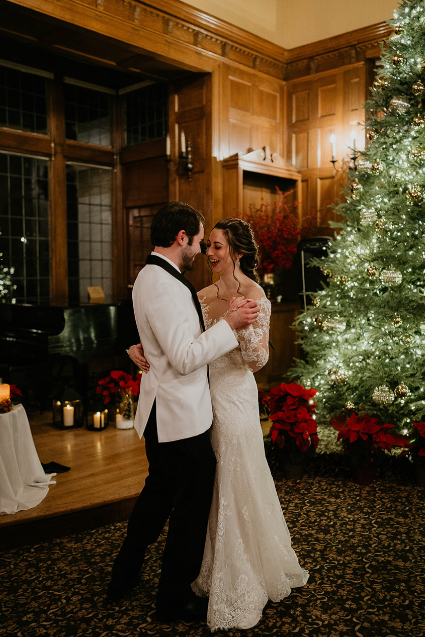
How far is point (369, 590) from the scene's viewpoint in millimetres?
2521

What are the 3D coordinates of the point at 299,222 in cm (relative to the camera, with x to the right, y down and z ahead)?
(108, -119, 683)

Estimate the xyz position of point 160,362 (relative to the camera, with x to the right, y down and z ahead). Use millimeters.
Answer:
(-207, 175, 2182)

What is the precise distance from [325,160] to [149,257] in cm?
505

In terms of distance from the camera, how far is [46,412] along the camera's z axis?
558 cm

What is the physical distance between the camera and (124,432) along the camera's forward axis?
189 inches

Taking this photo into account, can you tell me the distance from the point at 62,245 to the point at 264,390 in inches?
128

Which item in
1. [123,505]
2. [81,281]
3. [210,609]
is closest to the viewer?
[210,609]

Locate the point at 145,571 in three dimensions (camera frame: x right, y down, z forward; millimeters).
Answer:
(-331, 1254, 2729)

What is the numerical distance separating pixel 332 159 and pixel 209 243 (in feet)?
15.0

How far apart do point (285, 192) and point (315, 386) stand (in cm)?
319

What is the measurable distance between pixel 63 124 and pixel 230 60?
2.27m

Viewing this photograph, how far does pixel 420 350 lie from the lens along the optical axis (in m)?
4.16

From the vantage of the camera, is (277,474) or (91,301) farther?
(91,301)

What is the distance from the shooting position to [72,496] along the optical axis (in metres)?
3.33

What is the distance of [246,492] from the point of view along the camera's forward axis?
7.58 ft

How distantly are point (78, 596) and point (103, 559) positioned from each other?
342mm

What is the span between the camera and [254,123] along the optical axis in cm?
670

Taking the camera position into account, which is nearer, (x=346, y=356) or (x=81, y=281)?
(x=346, y=356)

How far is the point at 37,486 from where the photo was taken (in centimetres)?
345

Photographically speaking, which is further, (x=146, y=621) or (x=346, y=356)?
(x=346, y=356)

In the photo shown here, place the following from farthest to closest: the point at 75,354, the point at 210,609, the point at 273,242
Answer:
1. the point at 273,242
2. the point at 75,354
3. the point at 210,609

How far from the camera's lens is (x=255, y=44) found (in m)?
6.52
